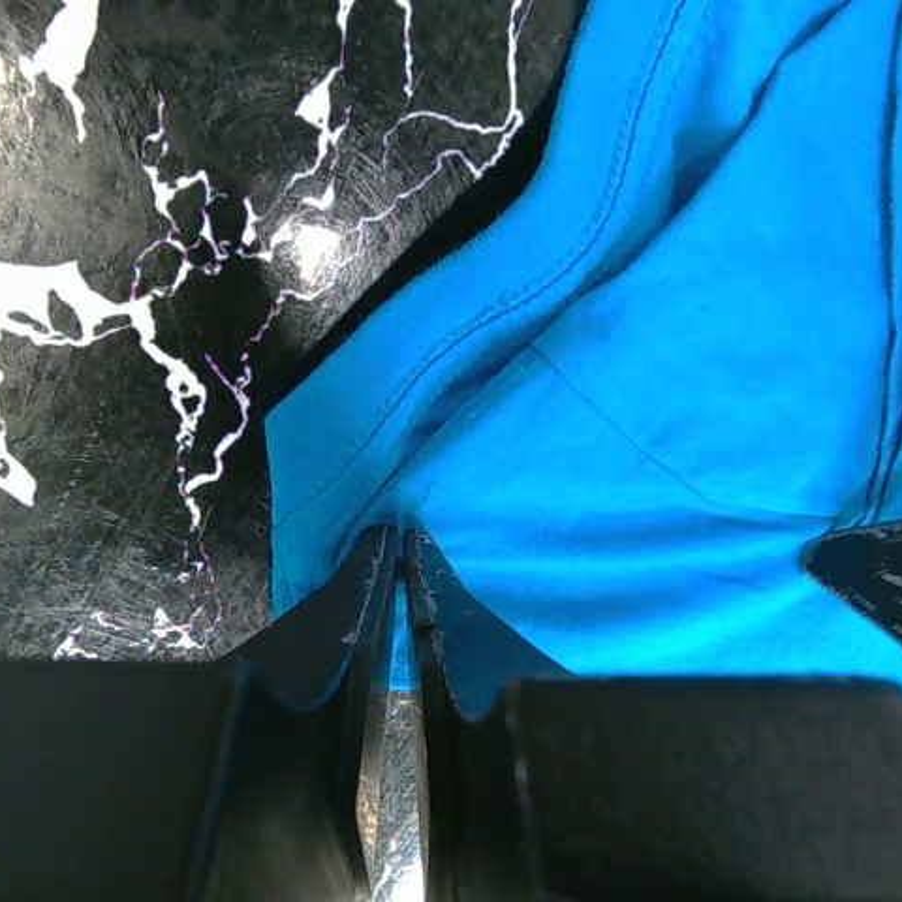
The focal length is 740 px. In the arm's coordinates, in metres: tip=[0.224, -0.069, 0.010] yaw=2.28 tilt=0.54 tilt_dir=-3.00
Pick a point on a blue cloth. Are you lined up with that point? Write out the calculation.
Blue cloth: pixel (715, 348)
Spot straight below the gripper: (393, 552)
Gap right in the image ~ 0.067 m
Gap up in the image ~ 0.039 m
Image right, in the arm's axes = (cos(yaw), sin(yaw)) = (cos(2.28), sin(2.28)) = (-0.651, 0.759)
Image up, in the arm's axes = (-sin(yaw), cos(yaw)) = (-0.759, -0.651)
Move = gap right * image right + gap up * image up = 0.067 * (-0.651, 0.759) + 0.039 * (-0.759, -0.651) = (-0.073, 0.025) m
New position = tip + move = (0.224, -0.069) + (-0.073, 0.025) = (0.151, -0.044) m
Distance to move = sqrt((-0.073)**2 + 0.025**2) = 0.077 m
Lined up (within 0.02 m)? 0.077 >= 0.02, so no
